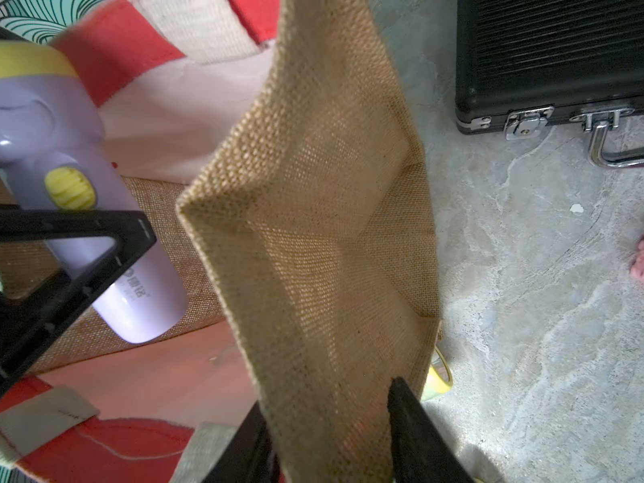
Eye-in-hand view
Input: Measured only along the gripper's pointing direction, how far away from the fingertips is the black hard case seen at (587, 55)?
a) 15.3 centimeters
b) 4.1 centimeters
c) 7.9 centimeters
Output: a
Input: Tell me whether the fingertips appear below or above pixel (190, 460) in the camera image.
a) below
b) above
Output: b
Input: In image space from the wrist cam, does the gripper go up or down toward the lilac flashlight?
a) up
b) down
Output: a
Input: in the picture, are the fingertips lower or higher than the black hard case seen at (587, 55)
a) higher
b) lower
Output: b
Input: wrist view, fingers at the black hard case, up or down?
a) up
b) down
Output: a
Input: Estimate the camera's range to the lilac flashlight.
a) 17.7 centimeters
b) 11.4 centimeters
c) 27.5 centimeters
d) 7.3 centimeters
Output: b
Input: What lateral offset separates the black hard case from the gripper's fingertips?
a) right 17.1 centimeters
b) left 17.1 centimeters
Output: a
